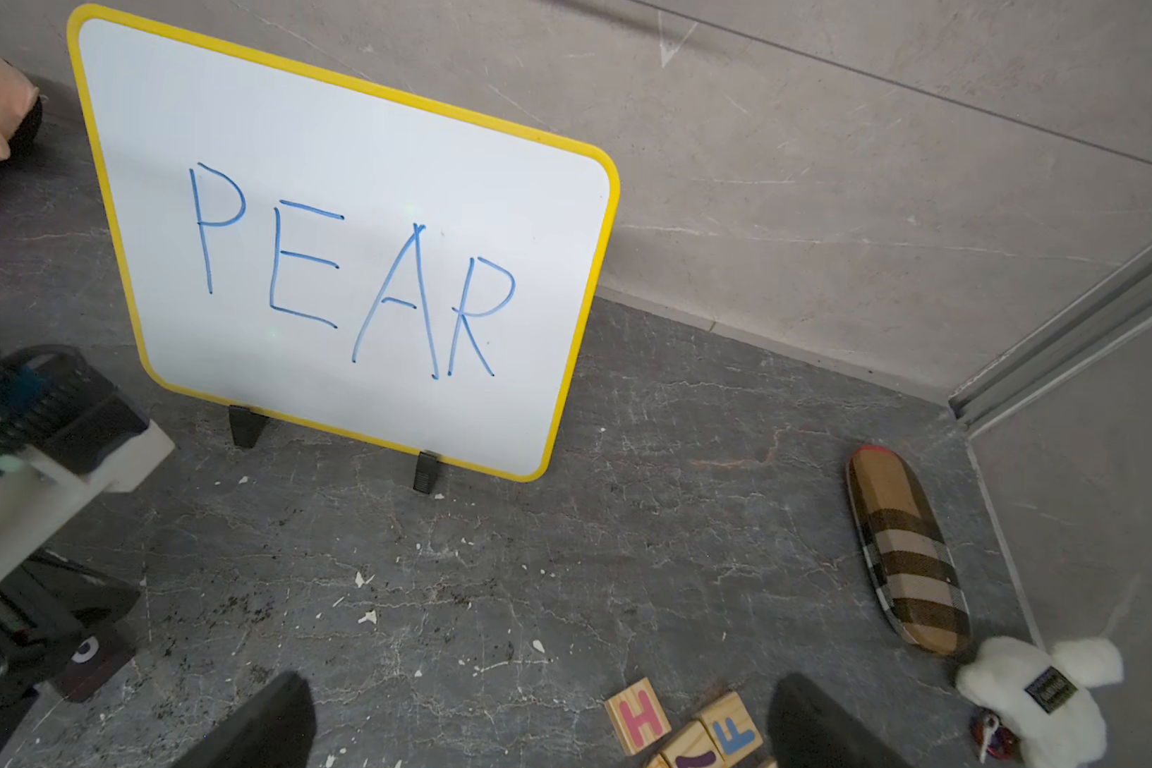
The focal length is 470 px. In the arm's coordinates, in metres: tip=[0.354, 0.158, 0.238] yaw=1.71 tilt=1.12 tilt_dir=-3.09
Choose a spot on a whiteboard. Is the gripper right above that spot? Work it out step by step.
Whiteboard: at (360, 238)
Going straight down, the gripper lands at: (481, 765)
Error right in the image ≈ -0.105 m
Error up in the image ≈ 0.233 m
Image right, in the arm's axes = (cos(yaw), sin(yaw)) = (cos(1.71), sin(1.71)) = (-0.139, 0.990)
Image up, in the arm's axes = (-sin(yaw), cos(yaw)) = (-0.990, -0.139)
Move = error right × image right + error up × image up = -0.105 × (-0.139, 0.990) + 0.233 × (-0.990, -0.139) = (-0.216, -0.136) m
New position = tip + move = (0.354, 0.158) + (-0.216, -0.136) = (0.138, 0.022) m
Distance to move = √((-0.216)² + (-0.136)²) = 0.255 m
Lined up (within 0.02 m)? 0.255 ≥ 0.02, so no
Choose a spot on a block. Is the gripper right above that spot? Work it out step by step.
Block: at (638, 717)
Going straight down, the gripper lands at: (481, 765)
Error right in the image ≈ 0.092 m
Error up in the image ≈ 0.023 m
Image right, in the arm's axes = (cos(yaw), sin(yaw)) = (cos(1.71), sin(1.71)) = (-0.139, 0.990)
Image up, in the arm's axes = (-sin(yaw), cos(yaw)) = (-0.990, -0.139)
Move = error right × image right + error up × image up = 0.092 × (-0.139, 0.990) + 0.023 × (-0.990, -0.139) = (-0.036, 0.088) m
New position = tip + move = (0.354, 0.158) + (-0.036, 0.088) = (0.318, 0.246) m
Distance to move = √((-0.036)² + 0.088²) = 0.095 m
Lined up (within 0.02 m)? 0.095 ≥ 0.02, so no
